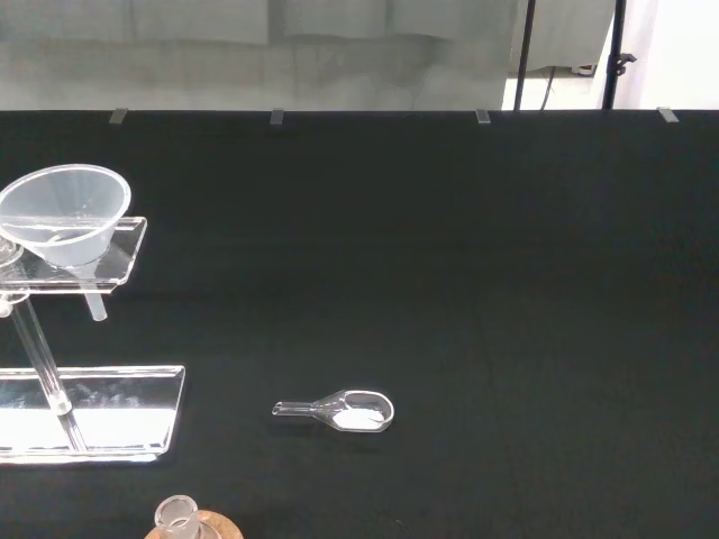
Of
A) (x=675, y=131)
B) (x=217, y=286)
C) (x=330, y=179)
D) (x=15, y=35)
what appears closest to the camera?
(x=217, y=286)

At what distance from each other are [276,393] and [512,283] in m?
0.291

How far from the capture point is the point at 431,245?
80.3 cm

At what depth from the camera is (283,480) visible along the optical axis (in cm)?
56.3

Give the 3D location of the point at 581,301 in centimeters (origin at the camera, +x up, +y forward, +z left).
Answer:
(-3.3, 73.5, -23.3)

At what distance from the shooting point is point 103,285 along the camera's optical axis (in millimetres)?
469

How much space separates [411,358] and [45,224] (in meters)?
0.344

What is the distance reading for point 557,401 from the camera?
63.1cm

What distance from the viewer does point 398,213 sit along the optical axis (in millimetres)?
850

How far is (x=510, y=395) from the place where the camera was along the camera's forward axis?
2.085ft

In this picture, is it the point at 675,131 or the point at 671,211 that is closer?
the point at 671,211

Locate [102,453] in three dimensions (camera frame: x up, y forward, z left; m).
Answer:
(-0.153, 0.578, 0.217)

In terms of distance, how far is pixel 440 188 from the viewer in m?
0.896

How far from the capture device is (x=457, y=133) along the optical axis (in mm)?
1007

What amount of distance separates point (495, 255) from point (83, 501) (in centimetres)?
48.9

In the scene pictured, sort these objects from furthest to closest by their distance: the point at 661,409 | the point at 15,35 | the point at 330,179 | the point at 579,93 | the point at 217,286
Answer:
the point at 579,93
the point at 15,35
the point at 330,179
the point at 217,286
the point at 661,409

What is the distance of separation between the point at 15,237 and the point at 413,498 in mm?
355

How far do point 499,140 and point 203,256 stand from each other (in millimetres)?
466

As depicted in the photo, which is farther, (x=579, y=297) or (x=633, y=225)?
(x=633, y=225)

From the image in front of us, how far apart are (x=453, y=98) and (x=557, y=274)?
0.723 metres

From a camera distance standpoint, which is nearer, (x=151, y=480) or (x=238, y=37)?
(x=151, y=480)

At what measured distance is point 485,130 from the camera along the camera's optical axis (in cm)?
101.4

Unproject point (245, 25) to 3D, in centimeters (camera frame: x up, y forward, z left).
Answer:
(45.1, 126.6, 21.5)
